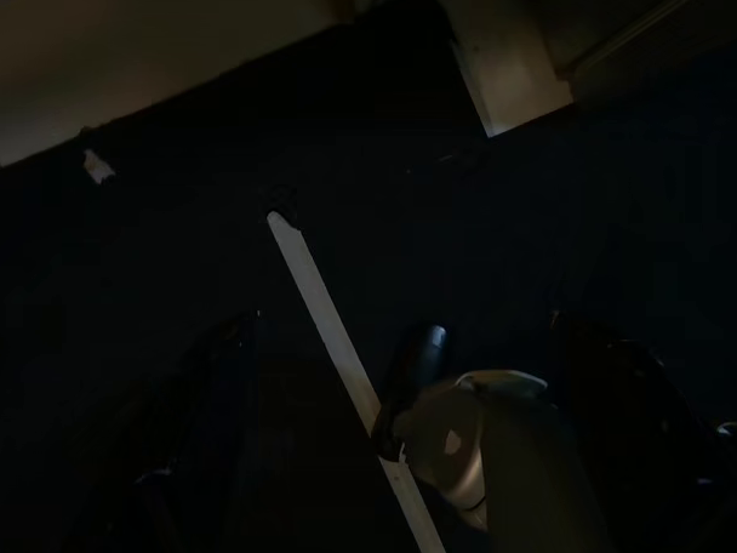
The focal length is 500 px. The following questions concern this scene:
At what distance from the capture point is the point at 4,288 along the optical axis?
0.62 metres

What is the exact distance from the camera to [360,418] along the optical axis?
0.66m

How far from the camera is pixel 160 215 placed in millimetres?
627

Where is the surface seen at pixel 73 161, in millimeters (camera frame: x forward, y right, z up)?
(615, -367, 143)

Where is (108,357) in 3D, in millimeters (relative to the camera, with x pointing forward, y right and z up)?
(635, -335, -104)

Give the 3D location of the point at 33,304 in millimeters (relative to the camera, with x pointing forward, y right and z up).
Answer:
(623, -423, -36)

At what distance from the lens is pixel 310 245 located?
0.64m

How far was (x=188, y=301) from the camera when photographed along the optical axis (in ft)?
2.08

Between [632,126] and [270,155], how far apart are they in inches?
19.46

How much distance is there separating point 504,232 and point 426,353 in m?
0.19

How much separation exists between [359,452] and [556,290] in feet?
1.14

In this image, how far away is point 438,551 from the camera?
66.8 centimetres

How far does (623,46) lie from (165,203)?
0.55 m

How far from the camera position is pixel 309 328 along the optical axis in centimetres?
64.4

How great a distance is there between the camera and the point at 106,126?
61.6 cm

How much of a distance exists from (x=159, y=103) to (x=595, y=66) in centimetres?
52.6

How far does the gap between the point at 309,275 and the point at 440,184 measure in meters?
0.21

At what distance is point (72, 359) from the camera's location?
2.072ft
